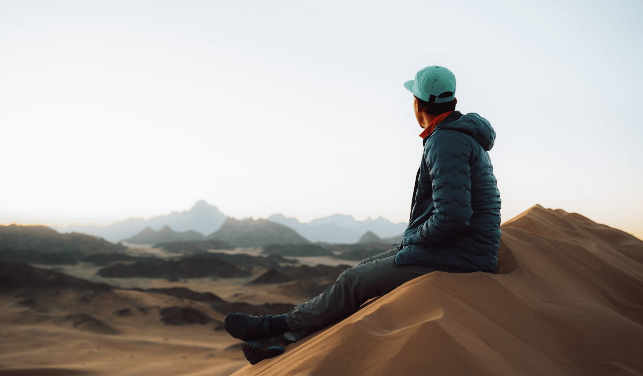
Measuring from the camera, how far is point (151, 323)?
432 inches

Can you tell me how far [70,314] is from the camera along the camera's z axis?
1084 cm

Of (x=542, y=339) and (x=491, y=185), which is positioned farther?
(x=491, y=185)

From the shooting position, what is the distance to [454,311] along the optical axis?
1.94 metres

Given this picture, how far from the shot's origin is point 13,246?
95.9ft

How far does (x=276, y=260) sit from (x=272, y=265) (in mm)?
1785

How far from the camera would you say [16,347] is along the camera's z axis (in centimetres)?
725

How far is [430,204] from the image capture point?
8.20 ft

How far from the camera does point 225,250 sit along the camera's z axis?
41.4 metres

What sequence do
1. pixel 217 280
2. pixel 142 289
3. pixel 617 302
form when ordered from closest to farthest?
pixel 617 302 → pixel 142 289 → pixel 217 280

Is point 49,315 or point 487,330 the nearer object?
point 487,330

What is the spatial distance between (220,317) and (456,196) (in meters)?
11.3

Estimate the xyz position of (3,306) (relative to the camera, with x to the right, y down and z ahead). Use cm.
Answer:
(-899, 334, 1113)

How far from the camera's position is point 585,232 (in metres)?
4.46

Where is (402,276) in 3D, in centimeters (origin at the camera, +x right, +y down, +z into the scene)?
(49, 54, 240)

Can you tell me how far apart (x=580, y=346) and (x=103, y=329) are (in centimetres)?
1022

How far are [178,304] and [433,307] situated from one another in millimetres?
12171

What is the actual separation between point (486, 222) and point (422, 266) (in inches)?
18.3

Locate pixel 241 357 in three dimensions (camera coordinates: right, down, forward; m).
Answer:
(-1.36, 2.90, 6.75)

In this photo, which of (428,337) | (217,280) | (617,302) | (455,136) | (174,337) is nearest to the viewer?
(428,337)

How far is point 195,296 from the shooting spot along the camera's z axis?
14.7 metres

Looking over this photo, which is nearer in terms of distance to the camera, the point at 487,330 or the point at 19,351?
the point at 487,330

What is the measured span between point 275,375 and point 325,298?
0.69 meters
